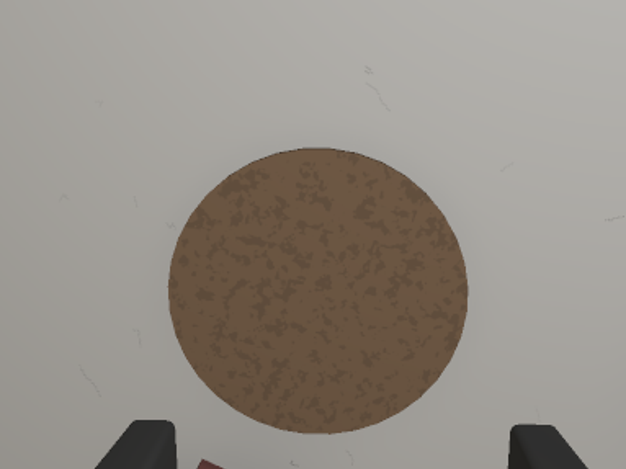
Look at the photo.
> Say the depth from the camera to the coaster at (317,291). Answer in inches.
About 8.5 in
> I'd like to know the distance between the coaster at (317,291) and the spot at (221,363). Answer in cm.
About 4.1 cm
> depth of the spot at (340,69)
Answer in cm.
About 20.5 cm
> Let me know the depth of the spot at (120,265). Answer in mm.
About 222 mm
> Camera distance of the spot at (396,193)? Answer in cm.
About 20.9 cm
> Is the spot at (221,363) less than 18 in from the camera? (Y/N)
Y
